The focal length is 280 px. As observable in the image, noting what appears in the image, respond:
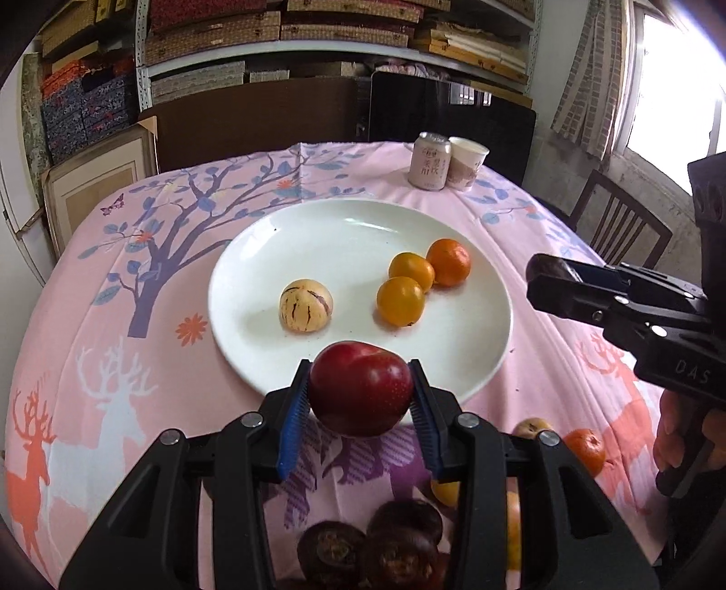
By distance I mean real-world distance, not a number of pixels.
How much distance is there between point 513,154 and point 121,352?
168.8 centimetres

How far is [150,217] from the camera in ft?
1.074

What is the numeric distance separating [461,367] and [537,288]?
10.0cm

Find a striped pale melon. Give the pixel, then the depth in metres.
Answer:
(305,305), 0.195 metres

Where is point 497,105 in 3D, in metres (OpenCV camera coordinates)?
(0.675, -0.948, 0.996)

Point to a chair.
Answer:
(617, 223)

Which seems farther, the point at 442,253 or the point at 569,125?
the point at 569,125

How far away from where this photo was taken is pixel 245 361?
0.545ft

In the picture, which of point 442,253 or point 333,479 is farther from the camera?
point 442,253

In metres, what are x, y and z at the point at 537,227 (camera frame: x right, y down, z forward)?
(0.284, -0.114, 0.370)

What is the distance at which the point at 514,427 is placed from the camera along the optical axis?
6.32 inches

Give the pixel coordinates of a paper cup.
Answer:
(468, 162)

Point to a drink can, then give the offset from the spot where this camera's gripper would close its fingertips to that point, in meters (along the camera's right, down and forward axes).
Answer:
(429, 160), offset (0.113, -0.257, 0.268)

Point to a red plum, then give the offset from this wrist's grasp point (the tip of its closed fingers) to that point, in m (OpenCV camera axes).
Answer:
(361,390), offset (0.001, -0.002, -0.035)

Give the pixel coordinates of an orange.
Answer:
(448, 262)

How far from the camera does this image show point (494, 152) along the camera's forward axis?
1170 mm

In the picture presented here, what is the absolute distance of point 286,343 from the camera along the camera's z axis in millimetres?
205

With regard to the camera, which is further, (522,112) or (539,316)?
(522,112)

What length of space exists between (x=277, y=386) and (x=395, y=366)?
0.089 meters

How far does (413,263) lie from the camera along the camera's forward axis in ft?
0.764

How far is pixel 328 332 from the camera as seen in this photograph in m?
0.217

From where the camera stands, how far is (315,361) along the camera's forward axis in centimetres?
11.0

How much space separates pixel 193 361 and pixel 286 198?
0.271 meters
